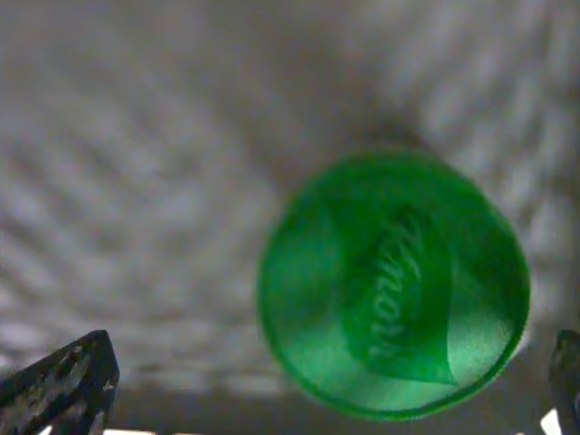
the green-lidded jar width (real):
2.5 inches
